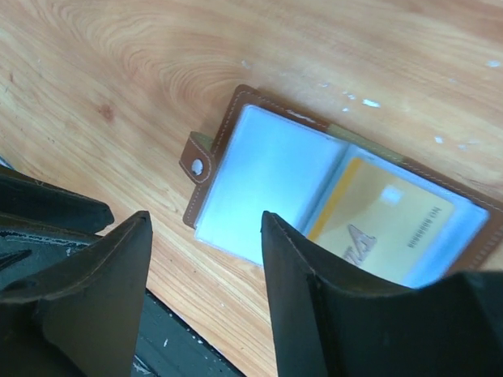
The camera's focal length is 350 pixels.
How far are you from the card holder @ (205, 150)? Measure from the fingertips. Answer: 7.0 cm
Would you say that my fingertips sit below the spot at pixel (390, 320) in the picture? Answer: no
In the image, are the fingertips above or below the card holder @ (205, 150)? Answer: below
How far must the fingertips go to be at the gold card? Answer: 10.7 cm
